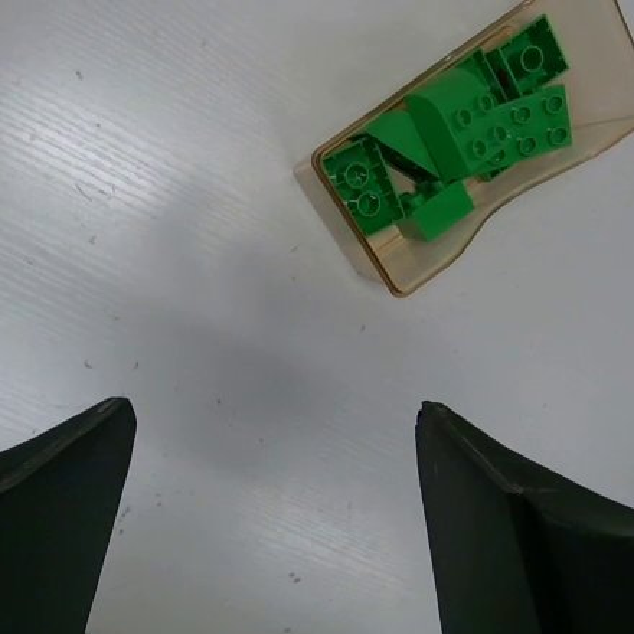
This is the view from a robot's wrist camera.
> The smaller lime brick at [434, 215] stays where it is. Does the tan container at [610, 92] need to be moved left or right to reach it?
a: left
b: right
a: left
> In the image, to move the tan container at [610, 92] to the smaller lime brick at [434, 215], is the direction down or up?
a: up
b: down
b: down
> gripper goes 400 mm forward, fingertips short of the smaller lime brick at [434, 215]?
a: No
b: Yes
a: No
